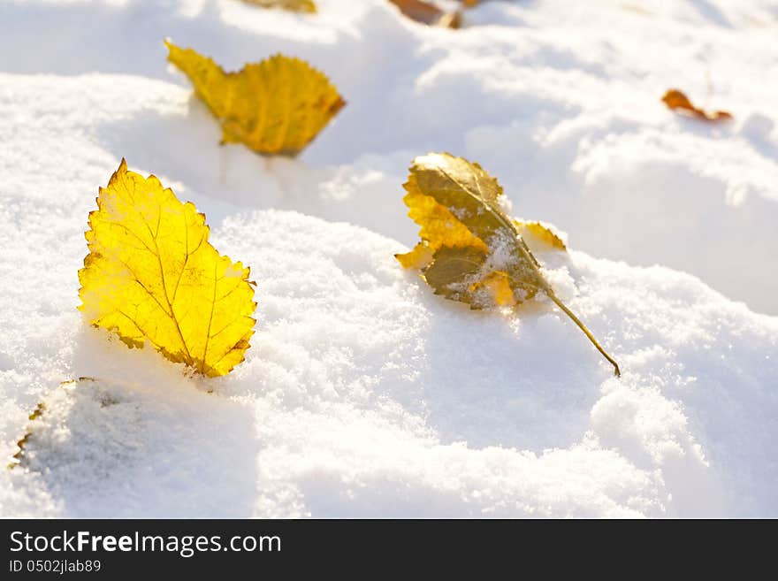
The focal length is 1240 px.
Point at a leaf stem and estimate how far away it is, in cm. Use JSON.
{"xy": [584, 331], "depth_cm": 36.6}
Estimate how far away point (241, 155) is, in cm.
47.7
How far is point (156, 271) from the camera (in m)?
0.331
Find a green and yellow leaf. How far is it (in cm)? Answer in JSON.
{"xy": [163, 277], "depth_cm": 33.1}
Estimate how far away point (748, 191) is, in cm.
47.4
